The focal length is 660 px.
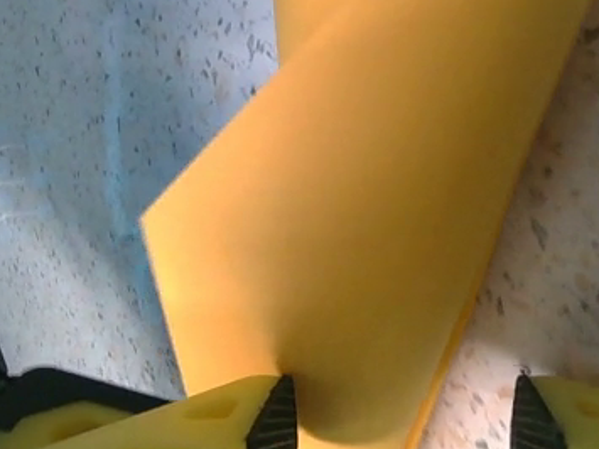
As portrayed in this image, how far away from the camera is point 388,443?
0.110 m

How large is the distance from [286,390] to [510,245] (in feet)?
0.122

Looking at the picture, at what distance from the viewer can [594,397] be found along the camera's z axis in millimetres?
79

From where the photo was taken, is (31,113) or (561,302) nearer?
(561,302)

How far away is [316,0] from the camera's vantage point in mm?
105

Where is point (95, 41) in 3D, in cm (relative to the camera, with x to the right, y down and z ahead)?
(-6.1, -5.5, 20.4)

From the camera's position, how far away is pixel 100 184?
0.737ft

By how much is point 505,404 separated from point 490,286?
1.9 centimetres

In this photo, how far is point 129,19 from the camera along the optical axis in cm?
18.0

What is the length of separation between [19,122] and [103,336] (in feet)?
0.325

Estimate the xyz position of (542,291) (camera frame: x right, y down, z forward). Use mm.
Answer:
(34, 10, 91)

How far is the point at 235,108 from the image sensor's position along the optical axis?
0.146 metres

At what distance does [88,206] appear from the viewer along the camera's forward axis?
0.783ft

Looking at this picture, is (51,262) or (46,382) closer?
(46,382)

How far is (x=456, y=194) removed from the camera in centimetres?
8.5

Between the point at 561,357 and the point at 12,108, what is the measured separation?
10.38 inches

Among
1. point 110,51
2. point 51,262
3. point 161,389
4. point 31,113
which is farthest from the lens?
point 51,262
